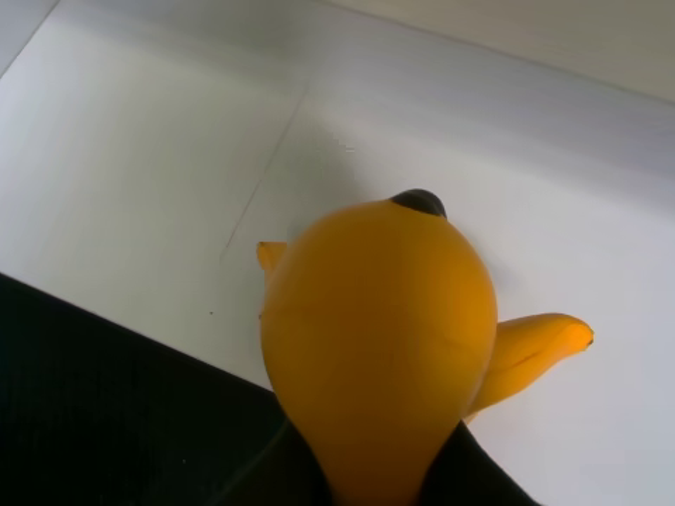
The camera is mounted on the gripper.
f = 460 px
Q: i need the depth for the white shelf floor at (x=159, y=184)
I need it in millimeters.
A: Roughly 222 millimeters from the viewpoint.
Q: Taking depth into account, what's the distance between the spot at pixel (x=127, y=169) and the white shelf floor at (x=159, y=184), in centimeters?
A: Estimated: 2.0 centimeters.
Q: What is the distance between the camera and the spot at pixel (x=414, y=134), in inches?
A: Its depth is about 8.6 inches.
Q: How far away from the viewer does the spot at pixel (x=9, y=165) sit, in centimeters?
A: I'd estimate 23.3 centimeters.
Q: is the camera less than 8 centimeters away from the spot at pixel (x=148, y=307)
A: no
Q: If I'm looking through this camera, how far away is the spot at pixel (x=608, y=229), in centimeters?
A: I'd estimate 19.5 centimeters.
